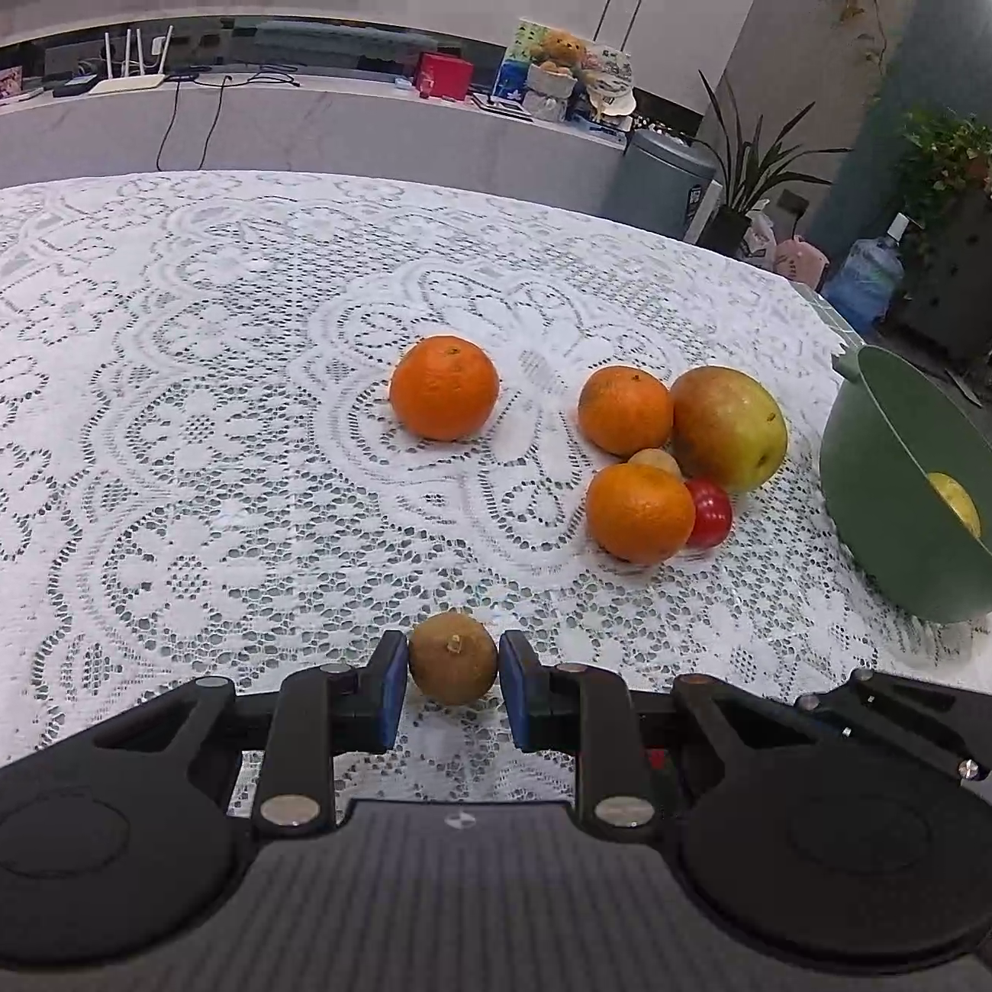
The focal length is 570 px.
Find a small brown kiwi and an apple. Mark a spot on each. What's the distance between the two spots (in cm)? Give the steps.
Small brown kiwi: at (454, 659), depth ~ 14.8 cm
Apple: at (713, 504), depth ~ 23.8 cm
Gap in the image plane ~ 12.3 cm
Depth gap = 23.8 - 14.8 = 9.0 cm
Distance = sqrt(gap in the image plane**2 + depth gap**2) = sqrt(12.3**2 + 9.0**2) = 15.2 cm
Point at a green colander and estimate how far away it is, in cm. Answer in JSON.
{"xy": [890, 432], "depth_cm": 22.3}
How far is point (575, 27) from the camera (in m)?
1.242
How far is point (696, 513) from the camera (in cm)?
23.7
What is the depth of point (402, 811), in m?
0.061
